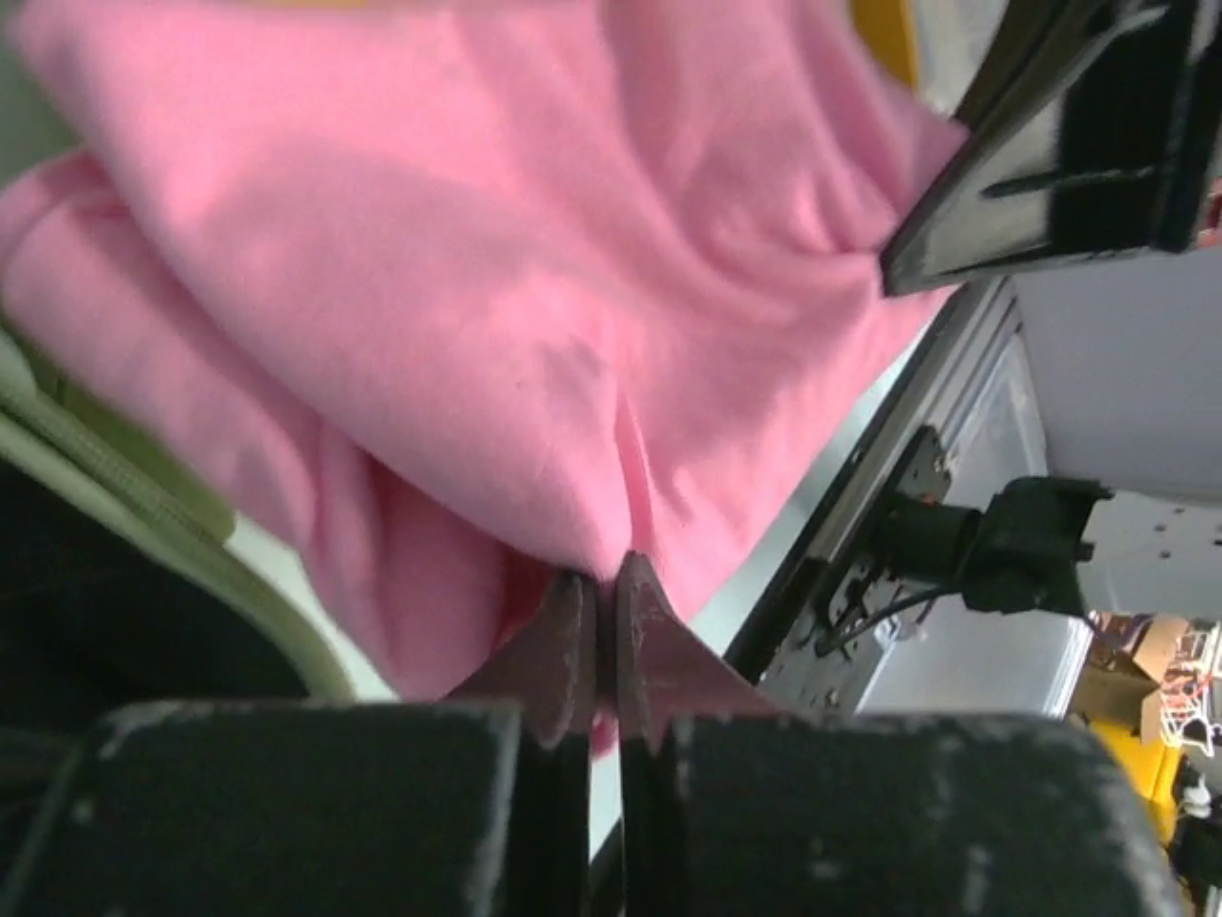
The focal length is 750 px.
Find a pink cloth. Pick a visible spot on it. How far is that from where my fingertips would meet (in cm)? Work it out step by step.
Where the fingertips would meet: at (616, 561), depth ≈ 14.9 cm
Pink cloth: at (478, 289), depth ≈ 14.5 cm
Forward = object depth - fingertip depth = 14.5 - 14.9 = -0.4 cm
Right of the fingertips ≈ -2.7 cm
Down from the fingertips ≈ -5.4 cm
Distance = √(forward² + right² + down²) = √((-0.4)² + (-2.7)² + (-5.4)²) = 6.1 cm
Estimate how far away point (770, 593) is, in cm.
49.6
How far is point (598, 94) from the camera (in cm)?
19.6
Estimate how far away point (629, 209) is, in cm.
19.0
